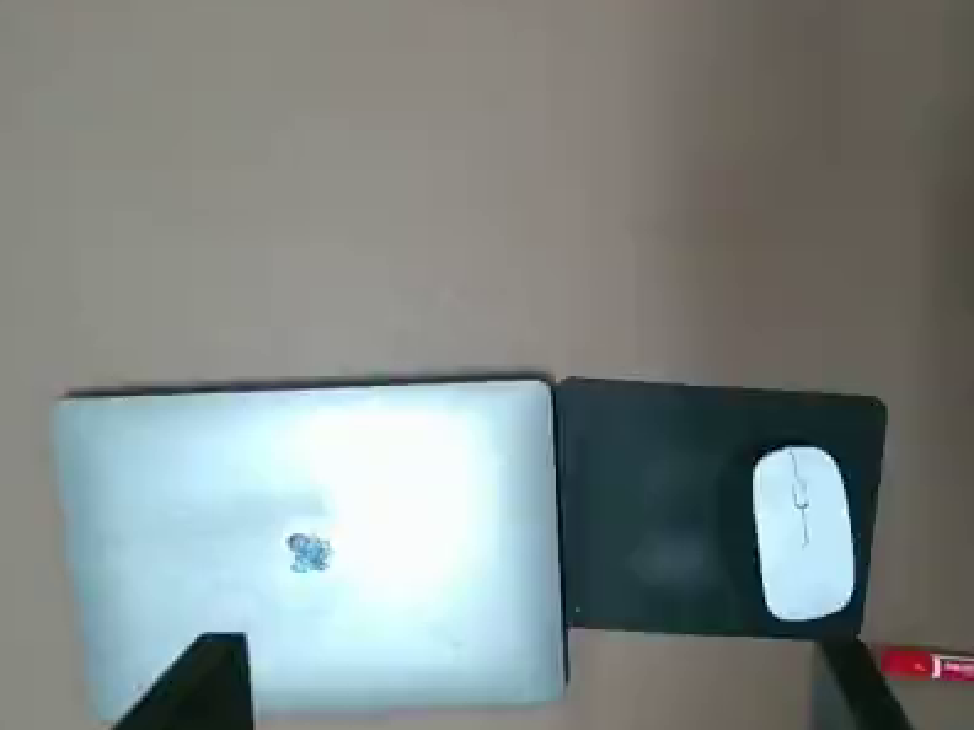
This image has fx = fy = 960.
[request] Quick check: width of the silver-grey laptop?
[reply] Around 21.0 cm
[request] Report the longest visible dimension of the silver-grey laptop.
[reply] Around 30.5 cm
